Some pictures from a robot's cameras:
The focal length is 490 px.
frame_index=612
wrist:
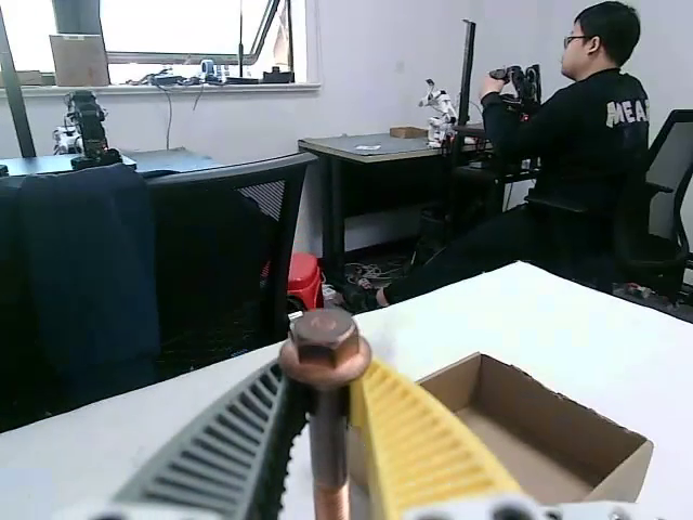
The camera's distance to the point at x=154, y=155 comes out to 208 centimetres.
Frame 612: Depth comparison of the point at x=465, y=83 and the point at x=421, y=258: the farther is the point at x=421, y=258.
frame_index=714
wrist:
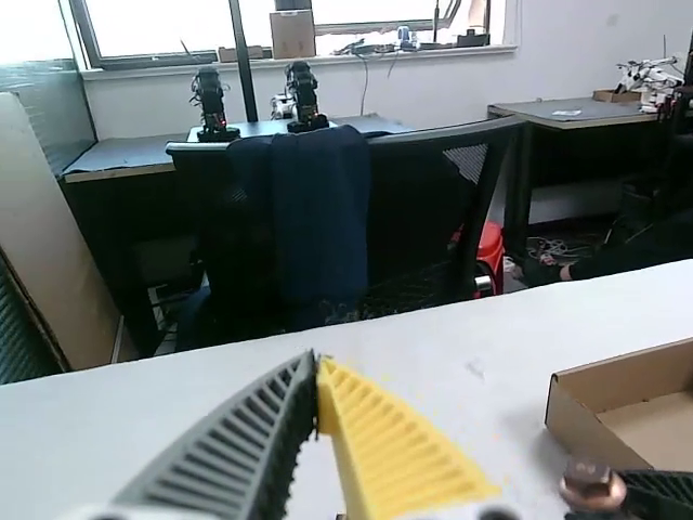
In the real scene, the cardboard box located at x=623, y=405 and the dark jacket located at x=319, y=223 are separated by 34 centimetres, point to point.
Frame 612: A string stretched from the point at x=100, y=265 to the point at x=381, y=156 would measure 188 centimetres.
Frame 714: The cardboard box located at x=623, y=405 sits 40 centimetres from the camera.
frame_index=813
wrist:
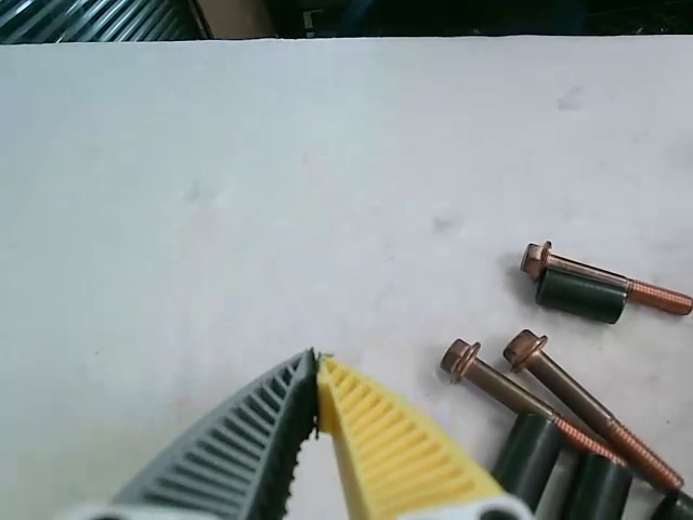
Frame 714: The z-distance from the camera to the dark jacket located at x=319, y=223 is 56 centimetres.
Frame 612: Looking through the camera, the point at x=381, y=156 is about 226 centimetres away.
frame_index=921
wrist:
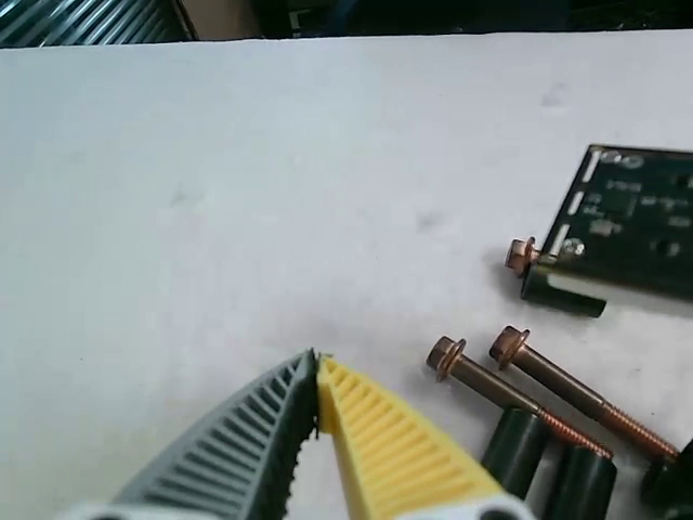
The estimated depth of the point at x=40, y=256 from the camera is 27 centimetres.
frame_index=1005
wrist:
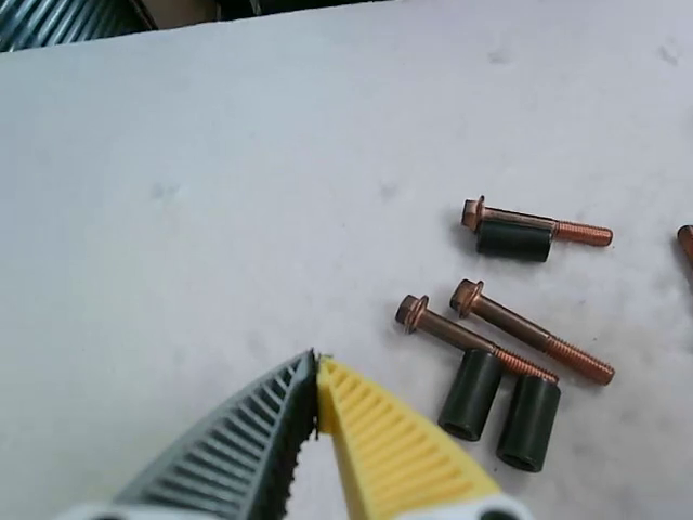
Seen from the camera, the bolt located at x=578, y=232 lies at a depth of 24 centimetres.
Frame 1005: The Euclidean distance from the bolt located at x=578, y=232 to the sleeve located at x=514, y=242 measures 3 centimetres.
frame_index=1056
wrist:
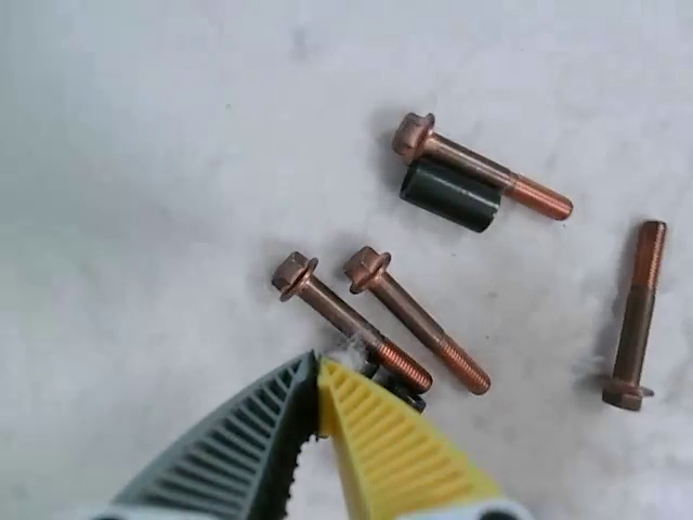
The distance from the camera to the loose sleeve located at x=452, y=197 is 18 centimetres.
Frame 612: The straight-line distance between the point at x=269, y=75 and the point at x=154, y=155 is 77 centimetres.
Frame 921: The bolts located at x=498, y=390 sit 19 centimetres from the camera.
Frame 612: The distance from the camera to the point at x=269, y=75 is 249 centimetres.
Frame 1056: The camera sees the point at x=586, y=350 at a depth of 20 centimetres.
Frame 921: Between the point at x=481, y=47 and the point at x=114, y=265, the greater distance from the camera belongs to the point at x=481, y=47.
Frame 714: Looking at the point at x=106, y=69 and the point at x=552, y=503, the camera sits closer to the point at x=552, y=503.
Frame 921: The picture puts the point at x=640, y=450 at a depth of 18 centimetres.
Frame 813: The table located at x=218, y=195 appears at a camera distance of 29 centimetres.
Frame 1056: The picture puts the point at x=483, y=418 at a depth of 20 centimetres.
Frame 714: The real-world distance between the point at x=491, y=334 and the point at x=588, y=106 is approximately 227 centimetres.
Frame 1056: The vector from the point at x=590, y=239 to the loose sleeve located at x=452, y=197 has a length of 7 centimetres.
